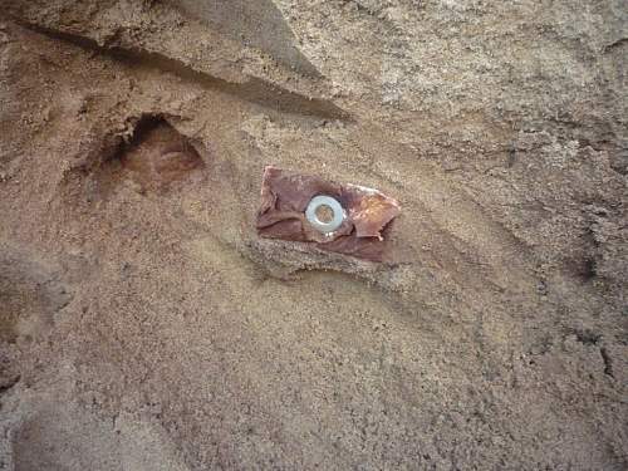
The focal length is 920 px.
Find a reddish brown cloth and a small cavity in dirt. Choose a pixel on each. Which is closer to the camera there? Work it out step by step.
Reddish brown cloth: at (349, 196), depth ≈ 52.9 cm
Small cavity in dirt: at (151, 158), depth ≈ 59.6 cm
Compare the depths: 52.9 < 59.6
Closer to the camera: reddish brown cloth
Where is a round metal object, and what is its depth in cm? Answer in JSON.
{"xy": [334, 211], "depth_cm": 53.1}
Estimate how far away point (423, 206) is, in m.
0.546
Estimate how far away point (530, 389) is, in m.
0.533
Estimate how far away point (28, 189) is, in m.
0.571
